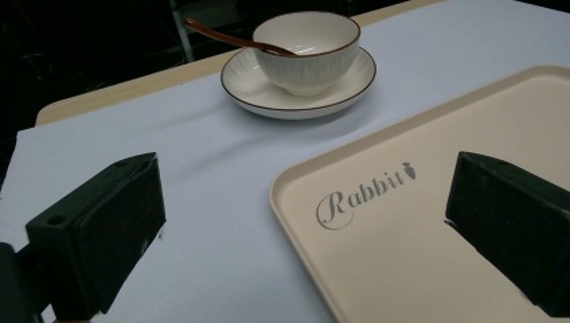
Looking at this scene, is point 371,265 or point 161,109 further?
point 161,109

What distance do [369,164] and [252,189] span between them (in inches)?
4.24

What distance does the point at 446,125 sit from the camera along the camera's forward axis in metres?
0.295

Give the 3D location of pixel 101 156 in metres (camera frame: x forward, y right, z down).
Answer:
(0.302, -0.191, -0.005)

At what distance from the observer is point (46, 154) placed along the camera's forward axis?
12.34 inches

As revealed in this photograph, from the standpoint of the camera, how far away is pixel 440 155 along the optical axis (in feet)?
0.876

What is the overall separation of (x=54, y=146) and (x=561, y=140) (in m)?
0.516

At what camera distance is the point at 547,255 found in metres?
0.065

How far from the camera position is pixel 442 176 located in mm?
248

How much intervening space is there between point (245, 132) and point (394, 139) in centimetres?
15.3

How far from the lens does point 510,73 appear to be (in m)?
0.358

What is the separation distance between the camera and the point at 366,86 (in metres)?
0.304

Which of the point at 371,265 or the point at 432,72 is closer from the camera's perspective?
the point at 371,265

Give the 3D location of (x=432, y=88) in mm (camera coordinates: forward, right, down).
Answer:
(348, 176, -88)

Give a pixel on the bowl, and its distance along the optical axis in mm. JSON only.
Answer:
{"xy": [305, 46], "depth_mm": 355}

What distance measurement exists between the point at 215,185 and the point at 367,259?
0.469ft

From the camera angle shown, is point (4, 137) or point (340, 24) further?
point (4, 137)

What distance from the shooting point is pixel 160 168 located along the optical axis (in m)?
0.284
